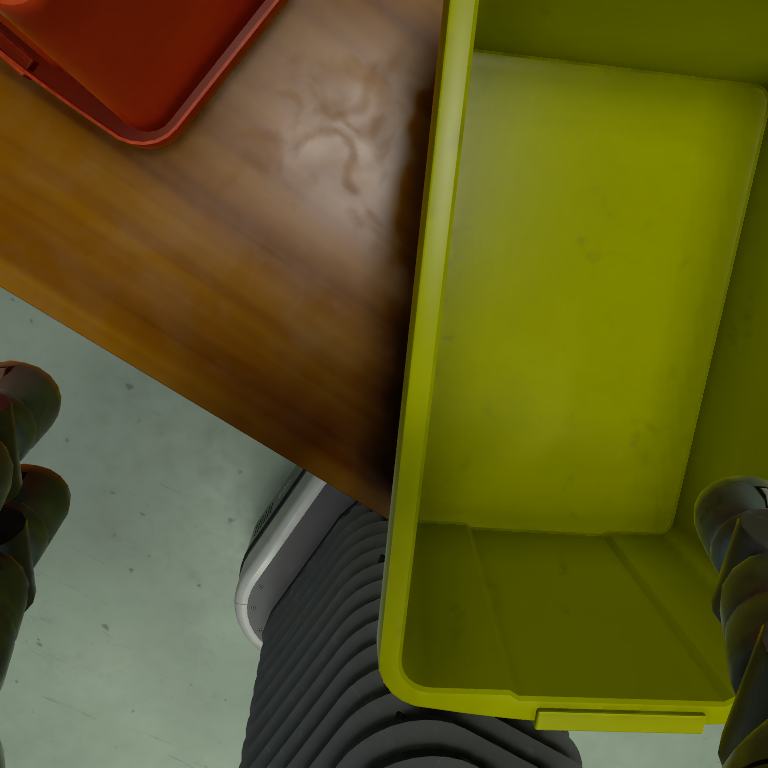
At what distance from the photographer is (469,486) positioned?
407mm

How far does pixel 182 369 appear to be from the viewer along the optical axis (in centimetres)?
37.8

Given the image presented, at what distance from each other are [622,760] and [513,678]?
1.62 m

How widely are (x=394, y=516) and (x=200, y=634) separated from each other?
52.08 inches

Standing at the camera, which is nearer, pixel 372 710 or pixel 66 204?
pixel 66 204

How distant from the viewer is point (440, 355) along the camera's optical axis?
38.3 centimetres

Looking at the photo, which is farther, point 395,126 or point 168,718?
point 168,718

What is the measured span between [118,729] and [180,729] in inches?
5.73

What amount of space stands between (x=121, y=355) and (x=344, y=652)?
496 millimetres

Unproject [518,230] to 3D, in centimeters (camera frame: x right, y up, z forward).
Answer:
(8.2, 9.4, 36.7)

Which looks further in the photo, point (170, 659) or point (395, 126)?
point (170, 659)

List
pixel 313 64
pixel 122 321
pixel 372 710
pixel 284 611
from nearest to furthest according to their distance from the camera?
pixel 313 64, pixel 122 321, pixel 372 710, pixel 284 611

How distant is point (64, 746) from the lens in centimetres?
144.3

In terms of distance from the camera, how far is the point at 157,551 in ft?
4.37

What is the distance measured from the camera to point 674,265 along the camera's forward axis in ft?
1.24

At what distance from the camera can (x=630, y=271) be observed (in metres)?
0.38

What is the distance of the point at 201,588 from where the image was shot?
1.36 m

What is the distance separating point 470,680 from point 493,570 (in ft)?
0.31

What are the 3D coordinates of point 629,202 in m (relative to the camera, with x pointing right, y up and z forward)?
(0.150, 0.111, 0.367)

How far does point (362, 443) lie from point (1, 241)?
0.25 meters

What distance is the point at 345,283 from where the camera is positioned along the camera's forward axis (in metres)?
0.37

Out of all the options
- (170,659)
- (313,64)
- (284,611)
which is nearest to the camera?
(313,64)

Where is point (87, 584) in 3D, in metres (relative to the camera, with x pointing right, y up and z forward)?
(-0.662, -0.447, 1.340)
